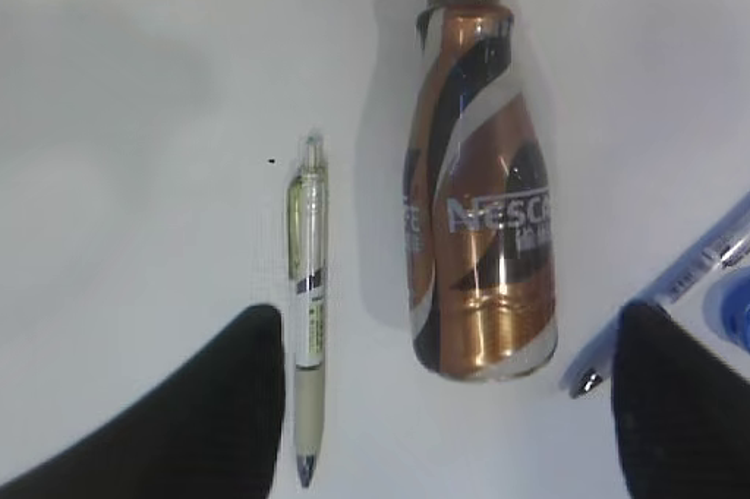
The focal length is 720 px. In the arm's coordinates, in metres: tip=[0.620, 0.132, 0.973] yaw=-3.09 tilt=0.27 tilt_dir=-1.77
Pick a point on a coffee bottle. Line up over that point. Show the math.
Coffee bottle: at (478, 233)
Going straight down, the gripper lands at: (418, 211)
Error right in the picture: about 0.021 m
Error up in the picture: about -0.006 m
Picture right, in the arm's axes = (cos(yaw), sin(yaw)) = (cos(-3.09), sin(-3.09)) = (-0.999, -0.052)
Picture up, in the arm's axes = (-sin(yaw), cos(yaw)) = (0.052, -0.999)
Move = error right * picture right + error up * picture up = 0.021 * (-0.999, -0.052) + (-0.006) * (0.052, -0.999) = (-0.021, 0.005) m
New position = tip + move = (0.620, 0.132) + (-0.021, 0.005) = (0.599, 0.137) m
Distance to move = sqrt((-0.021)^2 + 0.005^2) = 0.022 m
Lined up before the move (within 0.02 m)? 0.022 >= 0.02, so no
